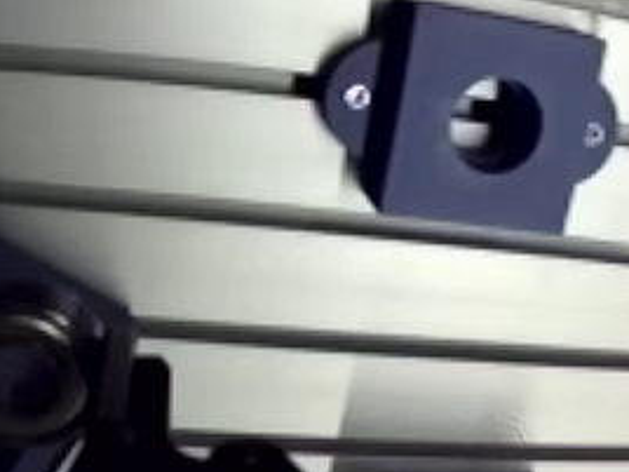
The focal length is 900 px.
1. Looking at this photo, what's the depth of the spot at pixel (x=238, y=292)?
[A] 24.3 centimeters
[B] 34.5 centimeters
B
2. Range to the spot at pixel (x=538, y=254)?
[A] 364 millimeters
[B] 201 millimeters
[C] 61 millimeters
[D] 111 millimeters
A
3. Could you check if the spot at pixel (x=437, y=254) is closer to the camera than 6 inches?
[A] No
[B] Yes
A
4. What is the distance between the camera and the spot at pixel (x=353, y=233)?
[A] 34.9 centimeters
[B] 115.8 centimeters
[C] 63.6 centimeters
A
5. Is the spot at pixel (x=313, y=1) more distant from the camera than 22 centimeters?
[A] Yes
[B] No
A
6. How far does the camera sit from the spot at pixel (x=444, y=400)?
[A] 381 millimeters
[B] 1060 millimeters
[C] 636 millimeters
A
